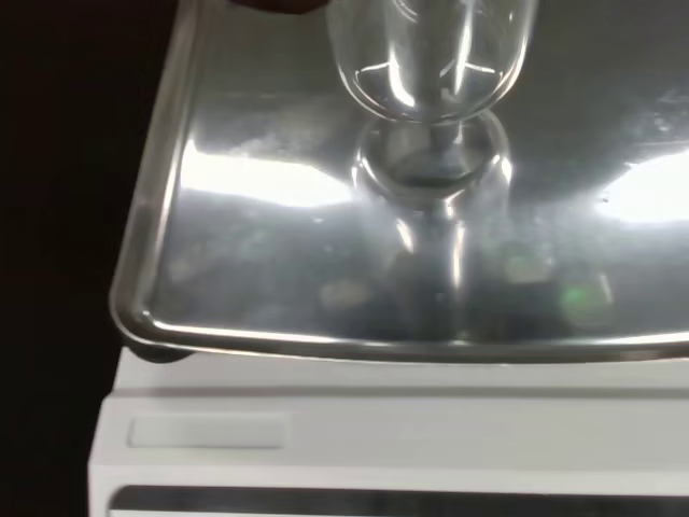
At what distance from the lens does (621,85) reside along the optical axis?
187 mm

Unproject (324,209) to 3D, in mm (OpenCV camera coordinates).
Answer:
(-6, -14, 178)

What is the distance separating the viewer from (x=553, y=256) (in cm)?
16.3

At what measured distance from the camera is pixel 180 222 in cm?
18.0

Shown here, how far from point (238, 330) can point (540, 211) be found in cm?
8.3

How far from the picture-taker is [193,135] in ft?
0.640

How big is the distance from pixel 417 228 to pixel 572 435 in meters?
0.063

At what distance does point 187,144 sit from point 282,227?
4.2 cm

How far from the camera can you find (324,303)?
0.537 feet

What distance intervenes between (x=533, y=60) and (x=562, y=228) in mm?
58

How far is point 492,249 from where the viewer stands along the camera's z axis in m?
0.166

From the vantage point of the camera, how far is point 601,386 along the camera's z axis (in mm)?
162

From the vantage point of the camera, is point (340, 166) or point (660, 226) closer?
point (660, 226)

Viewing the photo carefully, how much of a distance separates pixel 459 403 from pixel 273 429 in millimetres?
47

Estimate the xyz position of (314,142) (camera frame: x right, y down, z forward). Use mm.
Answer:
(-9, -34, 191)

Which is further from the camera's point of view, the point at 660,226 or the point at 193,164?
the point at 193,164

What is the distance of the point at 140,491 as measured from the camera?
0.536 feet

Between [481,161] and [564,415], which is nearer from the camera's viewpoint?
[564,415]

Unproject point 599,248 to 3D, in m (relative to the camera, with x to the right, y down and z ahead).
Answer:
(0.062, -0.003, 0.163)

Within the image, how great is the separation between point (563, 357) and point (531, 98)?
7.9 centimetres

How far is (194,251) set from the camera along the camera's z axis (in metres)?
0.175
